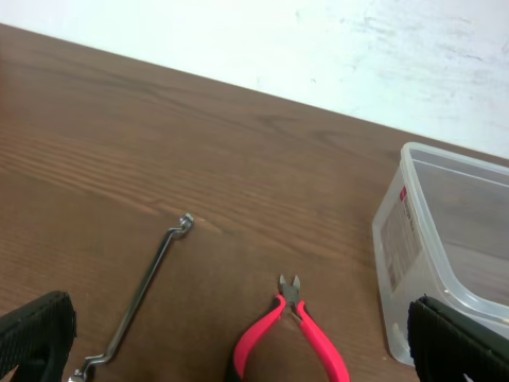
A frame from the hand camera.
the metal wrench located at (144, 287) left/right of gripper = left
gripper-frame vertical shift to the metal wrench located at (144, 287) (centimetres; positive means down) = 11.4
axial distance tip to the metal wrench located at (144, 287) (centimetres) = 13.9
